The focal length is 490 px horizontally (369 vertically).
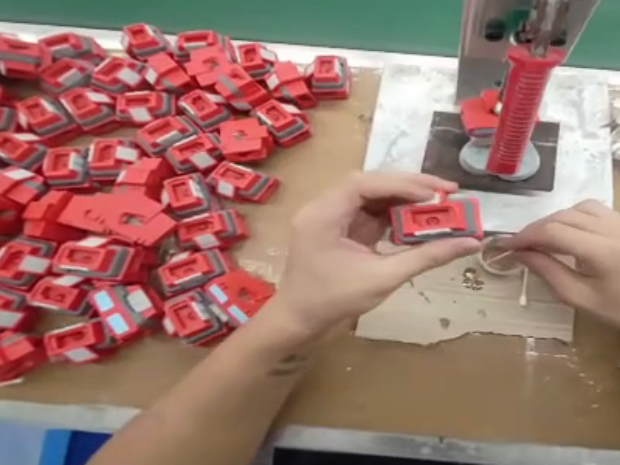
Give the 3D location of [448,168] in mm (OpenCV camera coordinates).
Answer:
(102, -63, 344)

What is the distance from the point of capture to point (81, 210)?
0.42 m

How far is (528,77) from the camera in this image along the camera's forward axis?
0.19 meters

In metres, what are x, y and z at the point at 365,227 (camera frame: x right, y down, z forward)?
(0.034, -0.004, 0.291)

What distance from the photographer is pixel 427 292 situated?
1.172 feet

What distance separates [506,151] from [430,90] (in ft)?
0.65

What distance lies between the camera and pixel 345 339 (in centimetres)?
36.1

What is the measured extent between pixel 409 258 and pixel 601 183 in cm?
20.8

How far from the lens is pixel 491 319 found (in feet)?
1.11

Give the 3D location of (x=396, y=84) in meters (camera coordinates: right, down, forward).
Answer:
(0.074, -0.170, 0.405)

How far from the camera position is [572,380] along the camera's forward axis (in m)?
0.32

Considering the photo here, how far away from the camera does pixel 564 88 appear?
0.37 meters

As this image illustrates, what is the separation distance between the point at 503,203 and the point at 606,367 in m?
0.17

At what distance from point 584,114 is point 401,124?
155 mm

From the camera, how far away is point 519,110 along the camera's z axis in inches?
8.22

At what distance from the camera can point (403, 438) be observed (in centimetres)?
33.8
